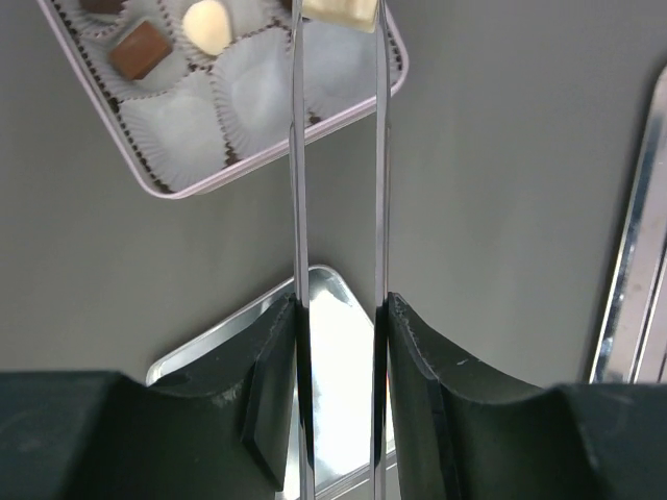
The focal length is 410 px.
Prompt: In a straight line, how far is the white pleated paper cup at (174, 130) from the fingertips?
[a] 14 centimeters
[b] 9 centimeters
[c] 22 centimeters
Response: [c]

